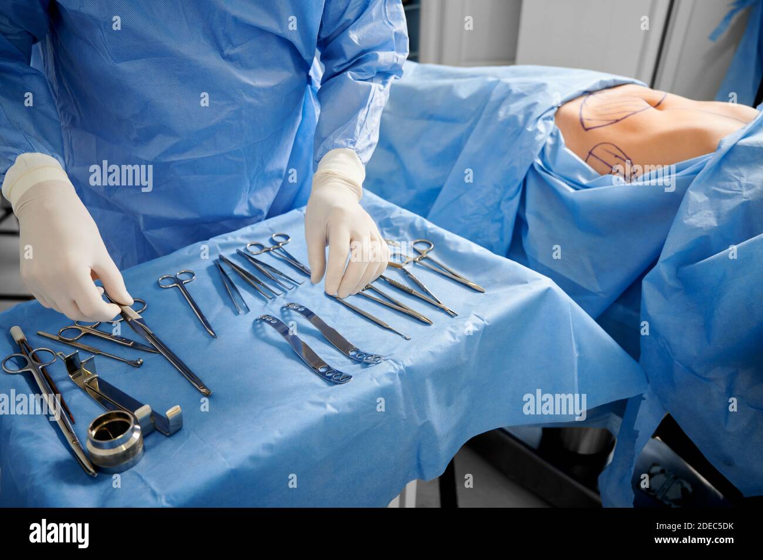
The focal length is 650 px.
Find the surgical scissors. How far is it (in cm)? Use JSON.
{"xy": [105, 335], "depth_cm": 78.0}
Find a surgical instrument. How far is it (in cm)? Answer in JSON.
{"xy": [120, 397], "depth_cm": 68.5}
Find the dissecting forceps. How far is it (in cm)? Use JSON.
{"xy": [159, 345], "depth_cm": 76.1}
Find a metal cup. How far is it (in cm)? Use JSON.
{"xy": [114, 442], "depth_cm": 60.6}
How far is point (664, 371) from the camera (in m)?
0.995
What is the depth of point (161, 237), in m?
1.038
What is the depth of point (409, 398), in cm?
73.3
